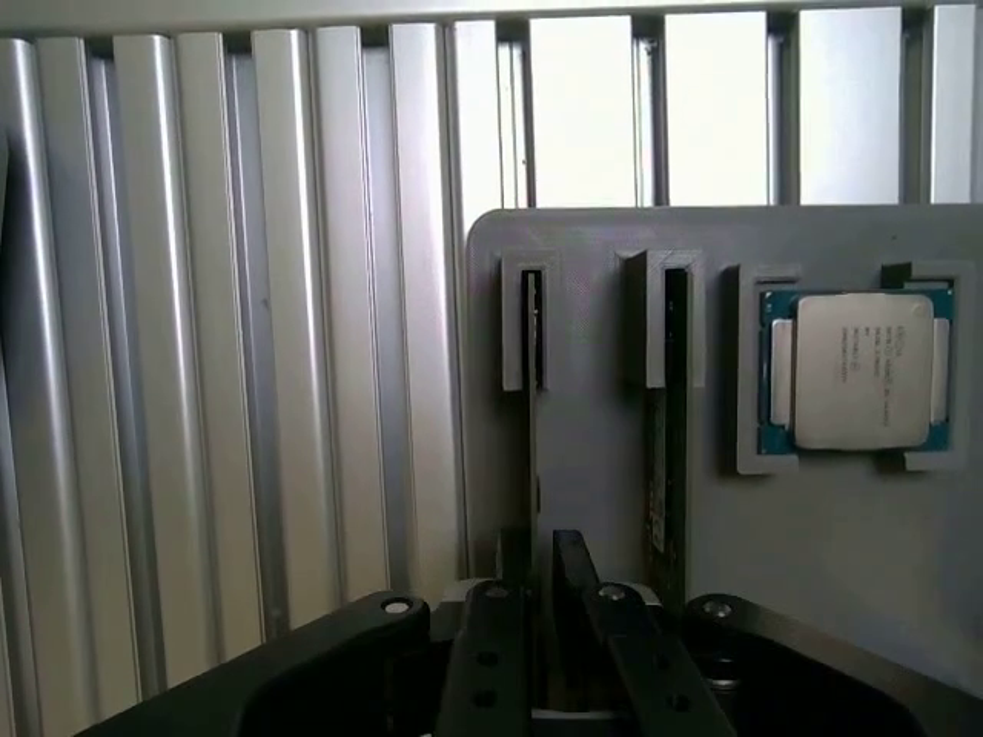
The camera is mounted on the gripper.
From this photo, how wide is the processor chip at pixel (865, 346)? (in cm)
3.8cm
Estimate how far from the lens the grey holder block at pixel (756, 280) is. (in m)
0.163m
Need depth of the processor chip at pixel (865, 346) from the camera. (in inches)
6.3in
